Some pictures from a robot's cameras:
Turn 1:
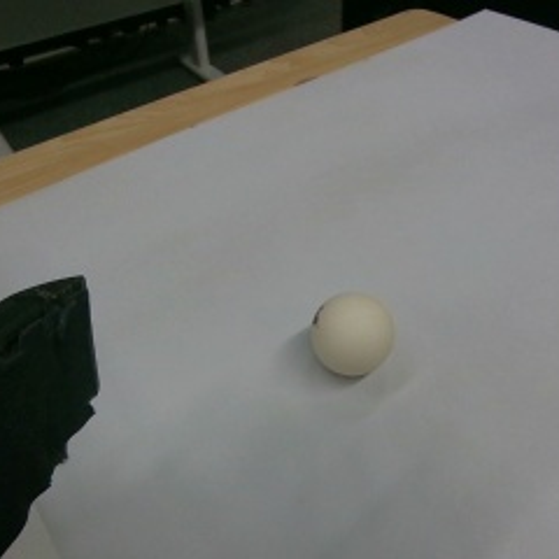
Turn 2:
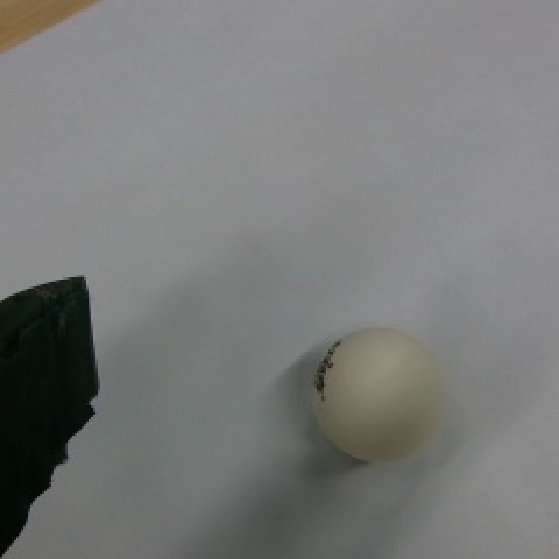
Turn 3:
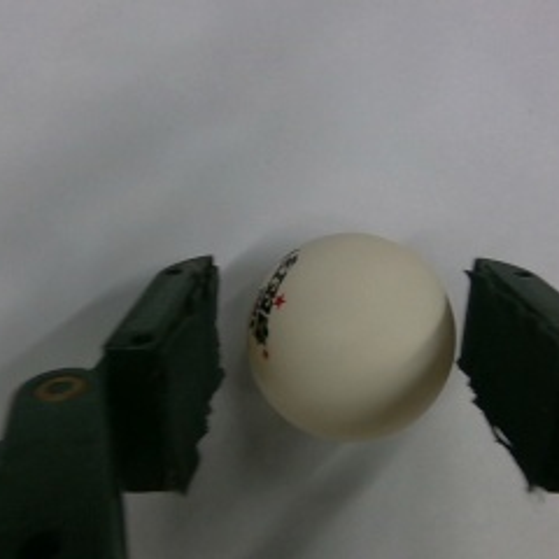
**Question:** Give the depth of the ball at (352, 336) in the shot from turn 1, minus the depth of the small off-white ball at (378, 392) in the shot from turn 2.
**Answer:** 9.0 cm.

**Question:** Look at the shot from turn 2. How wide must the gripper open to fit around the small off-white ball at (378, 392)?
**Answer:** 3.9 cm.

